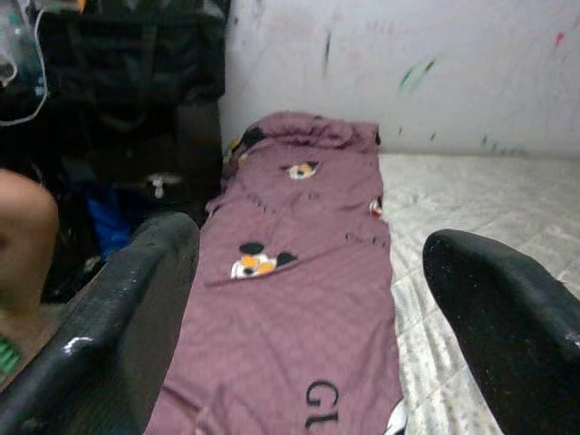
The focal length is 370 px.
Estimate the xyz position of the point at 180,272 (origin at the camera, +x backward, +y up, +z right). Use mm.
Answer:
(-85, -12, -26)

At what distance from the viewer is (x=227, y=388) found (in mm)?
392

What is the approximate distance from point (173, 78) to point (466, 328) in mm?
962

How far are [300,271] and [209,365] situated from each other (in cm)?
25.0

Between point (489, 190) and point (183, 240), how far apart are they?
1.128 m

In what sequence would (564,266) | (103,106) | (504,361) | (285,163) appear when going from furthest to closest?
(285,163)
(103,106)
(564,266)
(504,361)

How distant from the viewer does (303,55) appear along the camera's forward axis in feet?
4.018

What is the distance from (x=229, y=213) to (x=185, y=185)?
11.23 inches

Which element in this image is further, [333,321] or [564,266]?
[564,266]

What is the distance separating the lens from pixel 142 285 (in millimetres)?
64

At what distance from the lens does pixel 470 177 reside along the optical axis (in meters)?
1.136

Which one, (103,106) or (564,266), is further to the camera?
(103,106)

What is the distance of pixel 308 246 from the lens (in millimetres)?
766

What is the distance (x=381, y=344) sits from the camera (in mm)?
527

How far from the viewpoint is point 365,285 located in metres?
0.651

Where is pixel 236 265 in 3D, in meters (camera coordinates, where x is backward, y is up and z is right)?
(-0.719, -0.093, -0.109)

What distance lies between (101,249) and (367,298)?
100.4cm

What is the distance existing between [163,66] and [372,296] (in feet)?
2.375

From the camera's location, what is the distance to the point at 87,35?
2.873ft

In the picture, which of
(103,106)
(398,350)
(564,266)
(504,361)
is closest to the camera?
(504,361)

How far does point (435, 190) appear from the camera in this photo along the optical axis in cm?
104.7

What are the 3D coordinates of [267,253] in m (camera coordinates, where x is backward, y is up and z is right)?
(-0.751, -0.071, -0.051)
